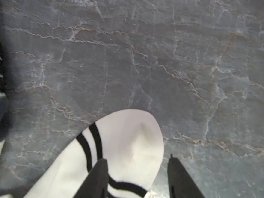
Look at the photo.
The left/right displacement of the striped white sock at column 127, row 140 relative to the tool tip is 0.6 centimetres left.
